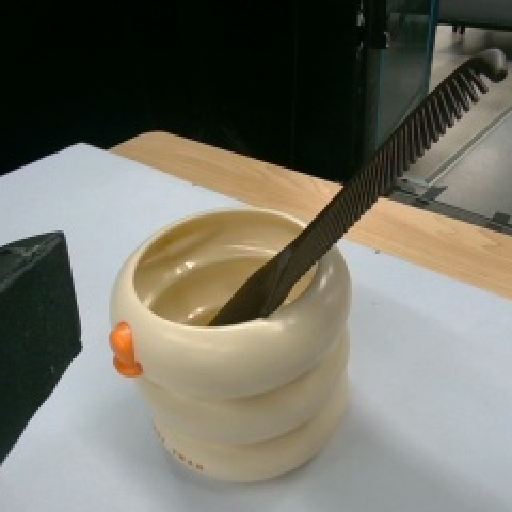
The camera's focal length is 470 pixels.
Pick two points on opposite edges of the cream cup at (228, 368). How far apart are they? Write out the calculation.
True size ≈ 12.4 cm
Edge pixels: (226, 478), (233, 208)
Size in pixels = sqrt((233 - 226)^2 + (478 - 208)^2) = 270 px
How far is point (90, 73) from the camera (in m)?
1.216
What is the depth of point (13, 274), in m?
0.072
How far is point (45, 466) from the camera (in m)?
0.234
